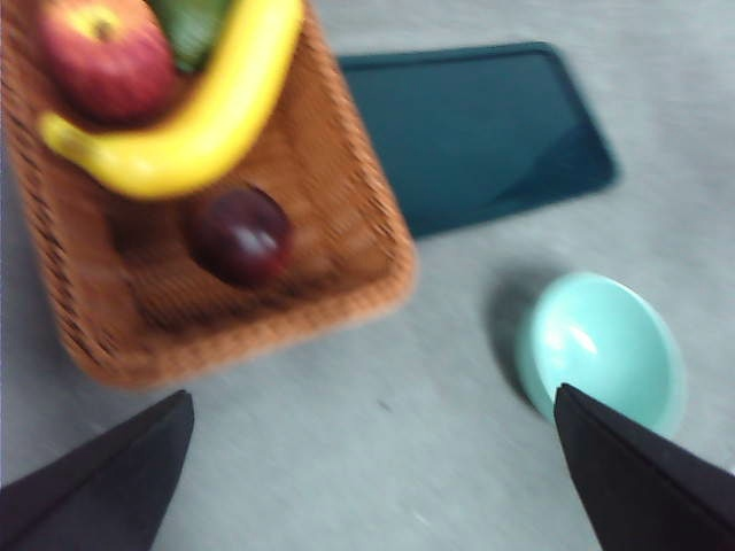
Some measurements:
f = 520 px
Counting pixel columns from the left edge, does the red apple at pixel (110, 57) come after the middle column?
no
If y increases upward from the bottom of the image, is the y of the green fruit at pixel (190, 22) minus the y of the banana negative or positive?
positive
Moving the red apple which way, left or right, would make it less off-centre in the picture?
right
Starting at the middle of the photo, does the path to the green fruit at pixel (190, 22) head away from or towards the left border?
towards
